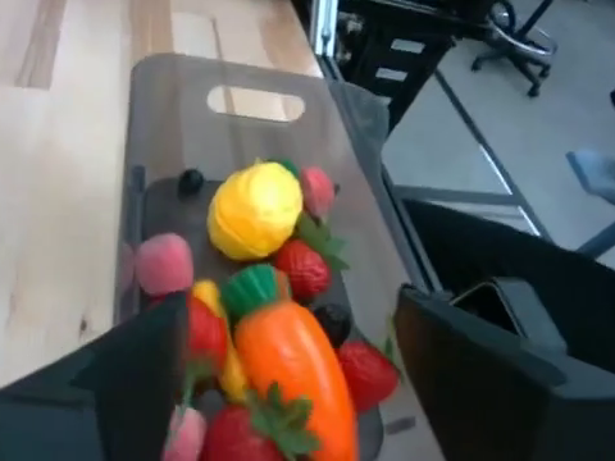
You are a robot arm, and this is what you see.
Query: Compared with the jaws, is the red strawberry near (x=370, y=373) on the left or the right? Reply in plain English.
Result: From what I can see, right.
Query: Distance the end effector must still advance to come level with the orange carrot near (x=288, y=357) (centimetres)? Reply in plain English.
Result: The orange carrot near (x=288, y=357): 4.8 cm.
Query: lateral offset of the yellow lemon near (x=254, y=211) from the end effector's fingertips. I need it in centimetres. Reply in plain English.
Result: About 0.9 cm left.
Query: Report the depth value at the yellow lemon near (x=254, y=211). I need it in centimetres. Reply in plain English.
Result: Roughly 20.8 cm from the viewpoint.
